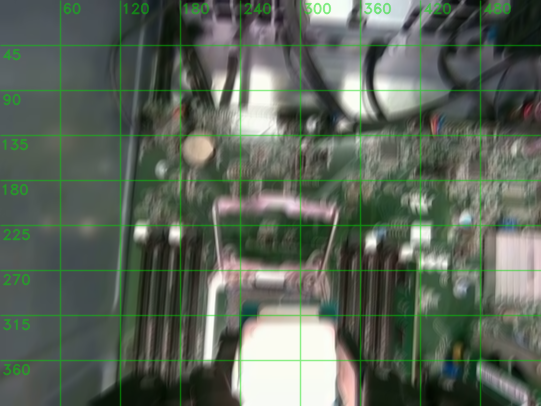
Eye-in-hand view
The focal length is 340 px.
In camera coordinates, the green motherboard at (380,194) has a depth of 215 mm.
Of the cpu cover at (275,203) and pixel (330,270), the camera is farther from pixel (330,270).
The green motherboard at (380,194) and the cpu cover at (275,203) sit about 89 mm from each other.
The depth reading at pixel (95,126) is 168 mm.
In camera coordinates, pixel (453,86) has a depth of 211 mm.
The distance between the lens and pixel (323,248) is 212 mm.
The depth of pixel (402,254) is 192 mm.
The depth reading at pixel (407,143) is 218 mm.
